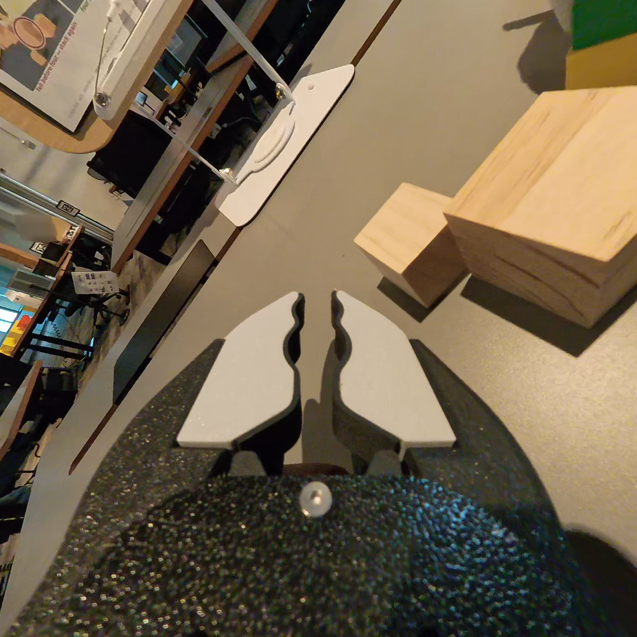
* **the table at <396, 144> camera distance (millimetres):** 210
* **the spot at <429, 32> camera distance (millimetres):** 240
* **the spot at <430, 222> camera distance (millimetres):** 116
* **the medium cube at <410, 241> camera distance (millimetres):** 119
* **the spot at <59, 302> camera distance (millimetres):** 3746
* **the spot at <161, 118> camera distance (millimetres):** 3046
